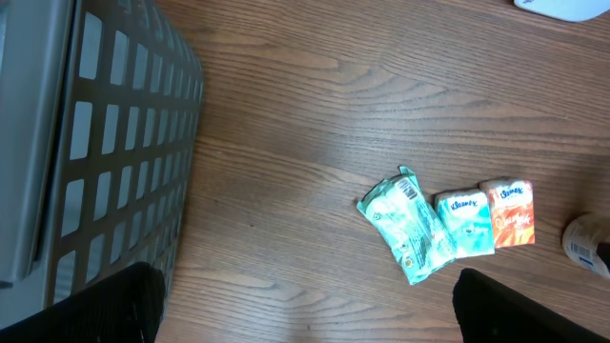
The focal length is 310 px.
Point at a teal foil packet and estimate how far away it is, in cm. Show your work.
Position in the image: (395, 208)
Edges: (380, 183), (439, 268)
Size in pixels = √((439 - 380)² + (268 - 183)²) = 103 px
Real size ≈ 11.6 cm
Depth = focal length × real size / size in pixels = 310 × 11.6 / 103 = 34.9 cm
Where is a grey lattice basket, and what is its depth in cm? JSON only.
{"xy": [130, 104], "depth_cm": 17.3}
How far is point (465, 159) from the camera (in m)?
0.372
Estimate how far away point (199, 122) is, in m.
0.369
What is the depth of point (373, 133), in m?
0.369
